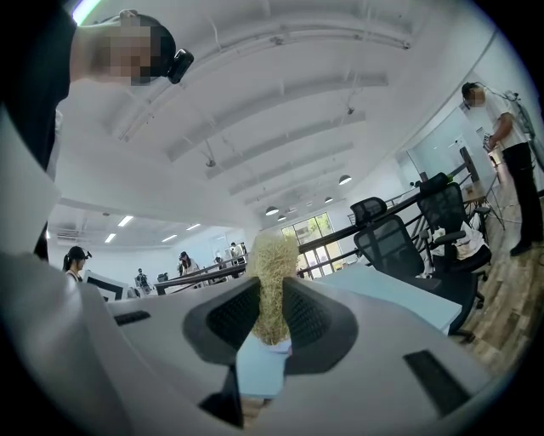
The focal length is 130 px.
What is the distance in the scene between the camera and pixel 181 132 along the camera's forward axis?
2011 mm

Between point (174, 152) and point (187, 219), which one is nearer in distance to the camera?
point (174, 152)

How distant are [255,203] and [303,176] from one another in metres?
2.93

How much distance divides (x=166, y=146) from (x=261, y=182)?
360.5 centimetres

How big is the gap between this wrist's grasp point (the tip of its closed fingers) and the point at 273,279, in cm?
1.3

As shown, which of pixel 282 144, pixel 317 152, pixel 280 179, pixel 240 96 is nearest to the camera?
pixel 240 96

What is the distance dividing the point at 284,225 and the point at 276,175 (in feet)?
11.87

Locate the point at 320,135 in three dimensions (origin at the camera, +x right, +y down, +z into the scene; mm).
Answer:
(1673, -2479, 3684)

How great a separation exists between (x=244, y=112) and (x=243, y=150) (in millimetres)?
1378

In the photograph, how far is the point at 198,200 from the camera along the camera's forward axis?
3411 millimetres

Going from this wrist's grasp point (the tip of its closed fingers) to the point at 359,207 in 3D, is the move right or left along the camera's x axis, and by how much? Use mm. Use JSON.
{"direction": "right", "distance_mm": 733}

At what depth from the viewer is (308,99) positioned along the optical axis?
233.6 centimetres

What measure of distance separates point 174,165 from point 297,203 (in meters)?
6.22

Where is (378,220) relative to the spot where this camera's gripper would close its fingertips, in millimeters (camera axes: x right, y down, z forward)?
(912, 27, 762)

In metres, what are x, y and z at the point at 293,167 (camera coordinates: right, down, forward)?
(0.939, -1.750, 4.922)

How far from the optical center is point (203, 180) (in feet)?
12.58

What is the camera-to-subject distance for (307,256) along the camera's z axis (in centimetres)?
820.1

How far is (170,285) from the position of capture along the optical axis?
1.33 m

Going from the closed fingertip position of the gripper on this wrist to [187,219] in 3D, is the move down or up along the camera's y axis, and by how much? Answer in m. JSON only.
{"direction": "down", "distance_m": 0.160}

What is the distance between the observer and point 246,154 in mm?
3662

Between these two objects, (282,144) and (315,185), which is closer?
(282,144)

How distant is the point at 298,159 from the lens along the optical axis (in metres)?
4.79

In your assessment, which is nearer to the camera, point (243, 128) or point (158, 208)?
point (158, 208)

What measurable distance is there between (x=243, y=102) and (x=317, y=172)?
4.88 meters

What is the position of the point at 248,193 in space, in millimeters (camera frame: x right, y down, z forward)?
(-1030, -799, 5889)

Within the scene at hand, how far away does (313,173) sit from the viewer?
5.97 meters

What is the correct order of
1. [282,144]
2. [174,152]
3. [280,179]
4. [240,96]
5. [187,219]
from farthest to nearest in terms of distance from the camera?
[280,179]
[282,144]
[187,219]
[174,152]
[240,96]
